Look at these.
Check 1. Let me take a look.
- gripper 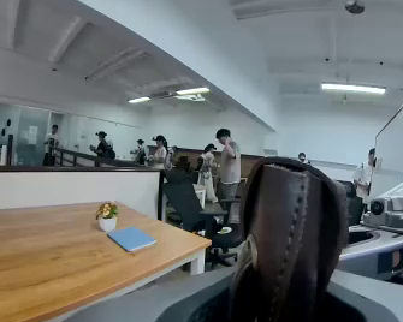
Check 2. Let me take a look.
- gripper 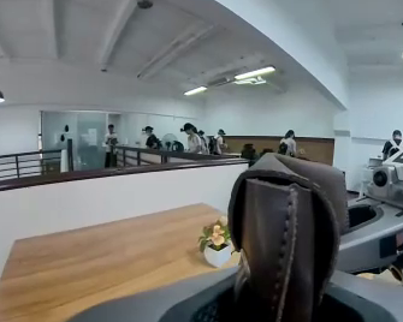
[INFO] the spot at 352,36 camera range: 2.20 meters
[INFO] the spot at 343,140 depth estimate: 3.33 meters
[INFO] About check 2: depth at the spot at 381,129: 2.61 meters
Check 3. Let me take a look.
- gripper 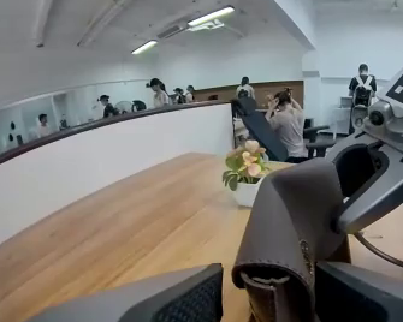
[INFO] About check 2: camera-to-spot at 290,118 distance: 4.56 meters
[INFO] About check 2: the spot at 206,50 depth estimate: 4.33 meters
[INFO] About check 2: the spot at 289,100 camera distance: 4.58 meters
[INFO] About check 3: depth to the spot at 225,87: 4.98 meters
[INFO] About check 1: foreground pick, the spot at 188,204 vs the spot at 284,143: The spot at 188,204
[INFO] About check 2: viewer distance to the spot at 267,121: 5.13 meters
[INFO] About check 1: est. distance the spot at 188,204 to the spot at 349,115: 4.21 meters
